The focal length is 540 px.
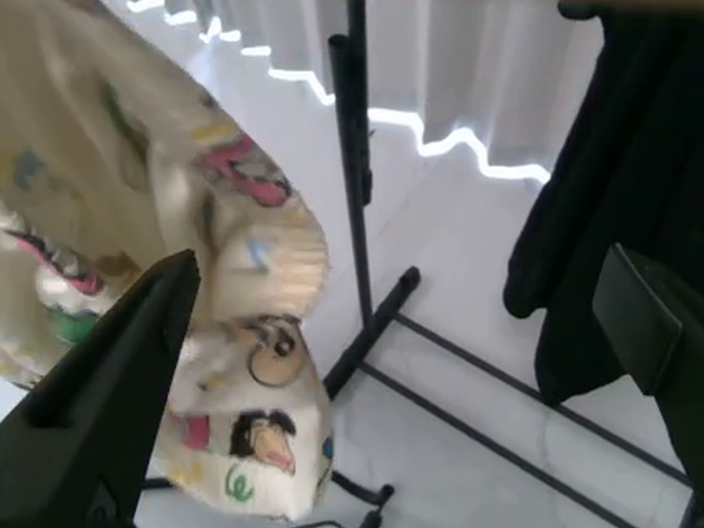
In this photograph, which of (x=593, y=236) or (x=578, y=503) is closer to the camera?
(x=593, y=236)

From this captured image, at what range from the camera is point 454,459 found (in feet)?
3.563

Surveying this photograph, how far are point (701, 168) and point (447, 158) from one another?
1070mm

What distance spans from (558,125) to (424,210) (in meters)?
0.384

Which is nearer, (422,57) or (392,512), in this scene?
(392,512)

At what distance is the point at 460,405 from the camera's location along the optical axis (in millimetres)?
1148

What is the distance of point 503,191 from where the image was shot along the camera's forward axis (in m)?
1.401

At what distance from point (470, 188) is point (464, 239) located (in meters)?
0.161

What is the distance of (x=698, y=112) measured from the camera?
0.417 metres

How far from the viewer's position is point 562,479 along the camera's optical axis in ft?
3.472

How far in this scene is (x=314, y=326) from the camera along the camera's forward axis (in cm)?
125.7

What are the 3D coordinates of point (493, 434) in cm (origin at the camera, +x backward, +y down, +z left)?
(-111.2, 35.8, -30.0)

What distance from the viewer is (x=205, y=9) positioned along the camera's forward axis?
1745mm

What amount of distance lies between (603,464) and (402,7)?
3.742 feet

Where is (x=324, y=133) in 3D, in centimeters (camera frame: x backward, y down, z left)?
(-156.6, -37.8, 7.8)

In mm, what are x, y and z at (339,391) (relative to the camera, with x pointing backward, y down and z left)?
(-1162, 277, 26)

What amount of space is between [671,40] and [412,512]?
90.9cm

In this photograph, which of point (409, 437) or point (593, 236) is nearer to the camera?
point (593, 236)

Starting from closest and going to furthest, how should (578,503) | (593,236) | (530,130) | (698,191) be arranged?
(698,191) → (593,236) → (578,503) → (530,130)

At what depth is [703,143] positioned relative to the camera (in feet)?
1.366

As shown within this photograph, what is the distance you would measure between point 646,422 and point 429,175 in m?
0.789

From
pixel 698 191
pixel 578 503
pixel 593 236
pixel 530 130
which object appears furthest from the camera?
pixel 530 130

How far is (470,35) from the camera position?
1288mm
